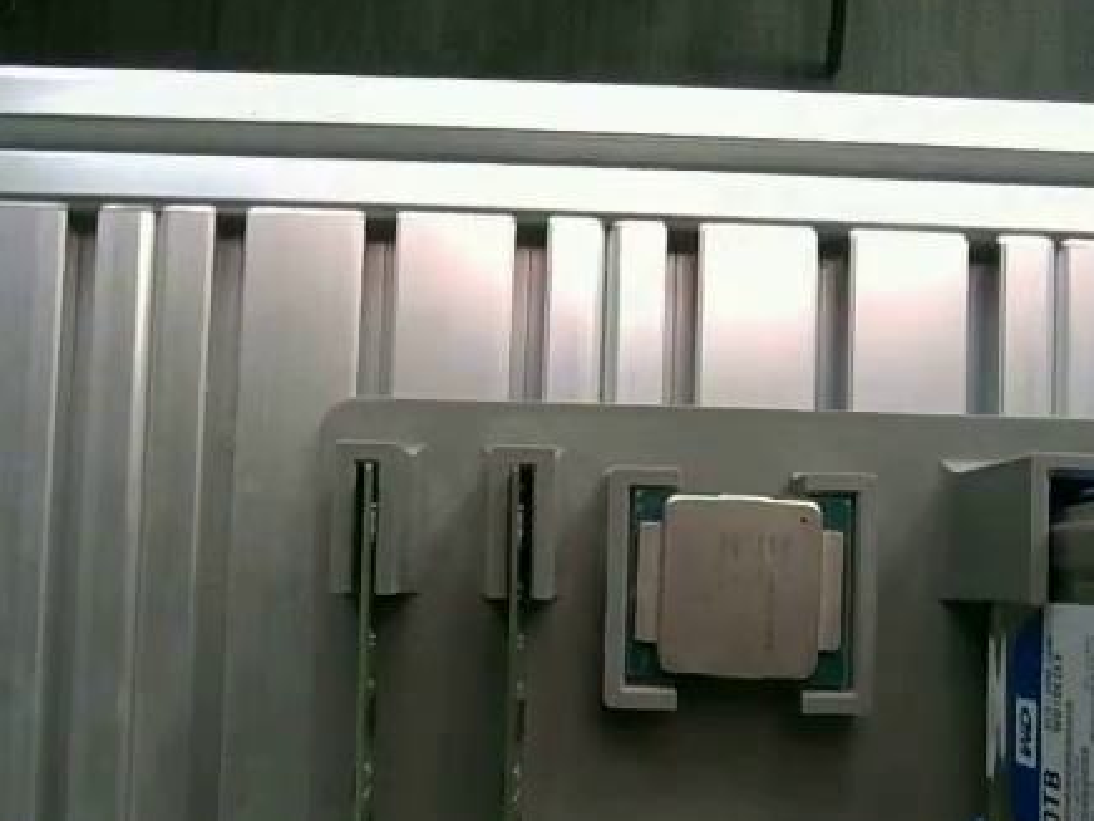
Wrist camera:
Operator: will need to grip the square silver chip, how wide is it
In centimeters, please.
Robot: 3.8 cm
